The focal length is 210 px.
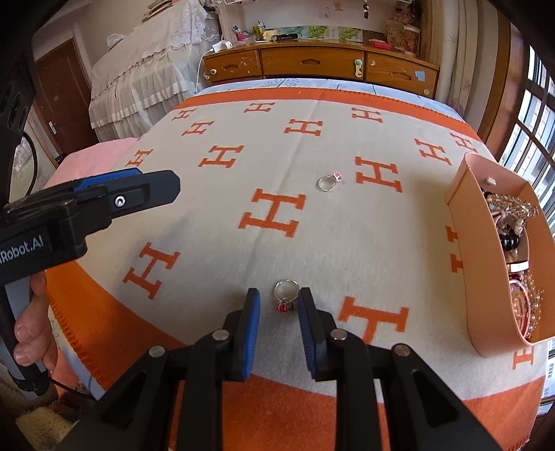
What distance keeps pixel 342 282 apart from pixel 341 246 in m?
0.028

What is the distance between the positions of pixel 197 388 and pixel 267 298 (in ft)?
0.278

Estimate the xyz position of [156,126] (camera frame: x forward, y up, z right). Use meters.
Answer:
(0.347, 0.237, -0.255)

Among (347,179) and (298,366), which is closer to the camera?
(298,366)

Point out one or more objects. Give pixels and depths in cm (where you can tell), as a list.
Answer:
- pink stone [328,183]: 18.2 cm
- pink tray [479,250]
- red stone [286,295]: 13.1 cm

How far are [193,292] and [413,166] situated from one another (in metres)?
0.245

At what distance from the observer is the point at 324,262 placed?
141 millimetres

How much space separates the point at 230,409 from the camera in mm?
93

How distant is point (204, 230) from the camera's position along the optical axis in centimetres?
16.9

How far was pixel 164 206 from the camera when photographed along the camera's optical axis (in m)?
0.194

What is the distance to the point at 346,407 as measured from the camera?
1.70 inches

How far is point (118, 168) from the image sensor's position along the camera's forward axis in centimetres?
27.5

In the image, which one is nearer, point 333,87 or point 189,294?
point 189,294

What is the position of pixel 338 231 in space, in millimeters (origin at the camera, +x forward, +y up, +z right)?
(153, 6, 45)

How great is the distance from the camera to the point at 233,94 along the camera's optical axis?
14.65 inches

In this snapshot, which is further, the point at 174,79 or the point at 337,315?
the point at 174,79

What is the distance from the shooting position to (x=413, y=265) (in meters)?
0.130

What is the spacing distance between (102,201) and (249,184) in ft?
0.459
